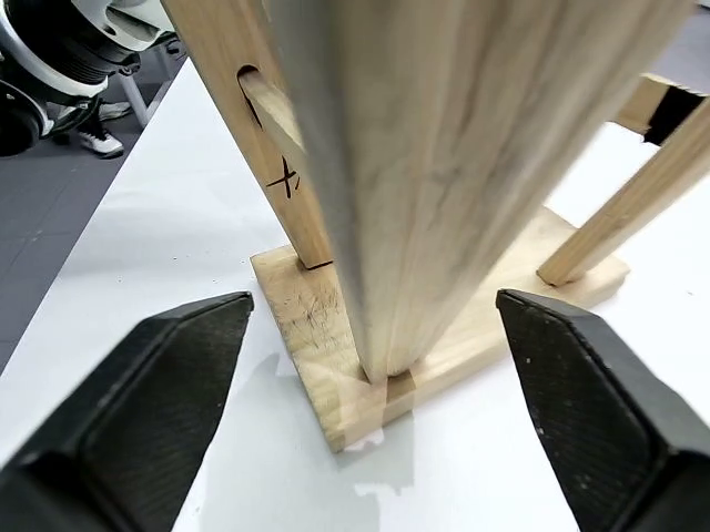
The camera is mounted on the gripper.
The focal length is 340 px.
Please report the distance between the lens and the surface at (287, 405). 193 millimeters.
Between the surface at (555, 357) and the surface at (172, 269), which is further from where the shot was taken? The surface at (172, 269).
Where along the depth axis is the surface at (219, 44), counting from the camera? 126 millimeters.
Would you say the surface at (675, 300) is behind the surface at (350, 437), depth-wise, from the camera's view? Yes.
Depth reading at the surface at (443, 450)? 178 millimeters.
